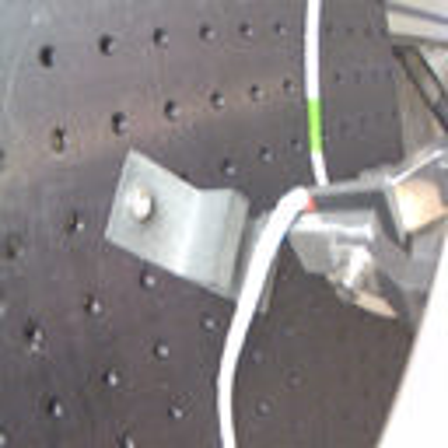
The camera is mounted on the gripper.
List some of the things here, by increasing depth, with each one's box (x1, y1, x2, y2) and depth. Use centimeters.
1. silver screw: [126, 186, 154, 220], 13.5 cm
2. gray metal bracket: [105, 150, 266, 301], 14.3 cm

